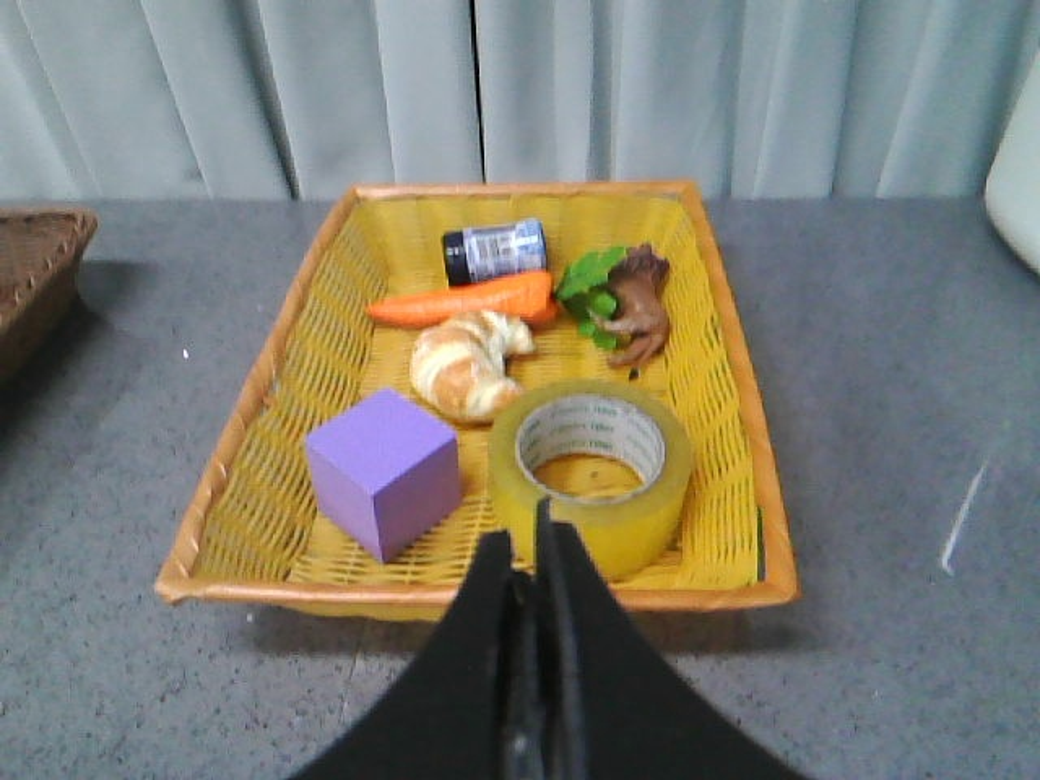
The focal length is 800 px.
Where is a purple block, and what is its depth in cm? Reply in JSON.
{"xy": [384, 459], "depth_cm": 41.4}
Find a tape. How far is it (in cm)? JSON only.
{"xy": [611, 421], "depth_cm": 46.9}
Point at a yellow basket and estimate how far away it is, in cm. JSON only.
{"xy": [254, 537], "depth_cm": 41.8}
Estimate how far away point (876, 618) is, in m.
0.414
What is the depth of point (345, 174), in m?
0.801
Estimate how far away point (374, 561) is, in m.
0.439
